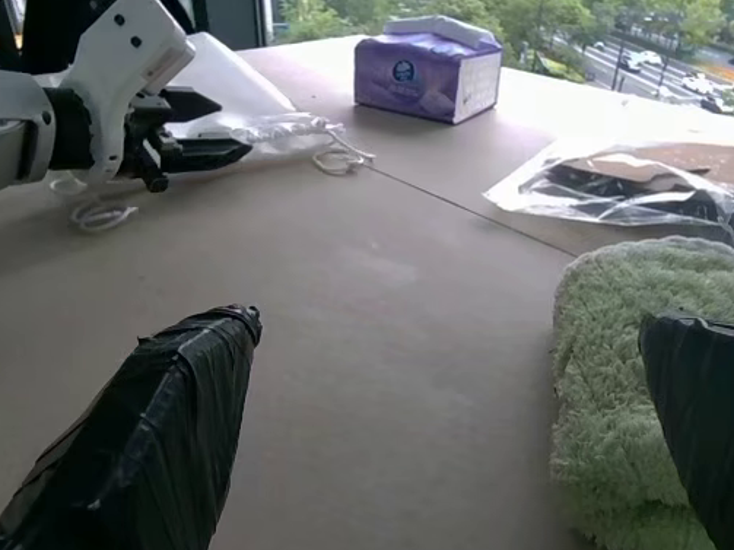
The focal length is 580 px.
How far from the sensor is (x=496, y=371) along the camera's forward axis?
0.789 ft

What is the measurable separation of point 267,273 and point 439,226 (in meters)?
0.112

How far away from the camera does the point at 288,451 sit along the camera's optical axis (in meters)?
0.205

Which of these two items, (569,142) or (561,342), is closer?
(561,342)

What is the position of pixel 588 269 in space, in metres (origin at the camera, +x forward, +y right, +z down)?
(0.243, 0.094, -0.003)

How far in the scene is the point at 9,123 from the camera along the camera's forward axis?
29.3 cm

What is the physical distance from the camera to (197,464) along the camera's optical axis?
7.4 centimetres

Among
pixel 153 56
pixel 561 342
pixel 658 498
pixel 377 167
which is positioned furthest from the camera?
pixel 377 167

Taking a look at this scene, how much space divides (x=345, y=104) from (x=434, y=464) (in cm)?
46.2

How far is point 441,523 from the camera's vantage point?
18.0cm

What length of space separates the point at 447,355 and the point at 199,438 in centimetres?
18.5

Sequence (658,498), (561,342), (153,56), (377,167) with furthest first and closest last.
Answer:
(377,167), (153,56), (561,342), (658,498)

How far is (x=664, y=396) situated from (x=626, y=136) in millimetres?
358

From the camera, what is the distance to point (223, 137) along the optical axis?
16.05 inches

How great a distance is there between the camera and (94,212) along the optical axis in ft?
1.195

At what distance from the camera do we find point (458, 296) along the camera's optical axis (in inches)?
11.38

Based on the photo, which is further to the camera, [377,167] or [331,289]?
[377,167]

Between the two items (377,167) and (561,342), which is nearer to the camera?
(561,342)

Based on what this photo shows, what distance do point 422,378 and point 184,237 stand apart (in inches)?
6.92

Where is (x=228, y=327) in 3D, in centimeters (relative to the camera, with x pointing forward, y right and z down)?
(9.4, -2.2, 0.8)

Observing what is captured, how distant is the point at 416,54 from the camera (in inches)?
20.76

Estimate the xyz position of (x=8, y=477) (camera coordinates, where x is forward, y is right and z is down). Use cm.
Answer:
(19.4, -11.8, 6.7)

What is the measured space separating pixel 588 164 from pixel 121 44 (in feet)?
0.944
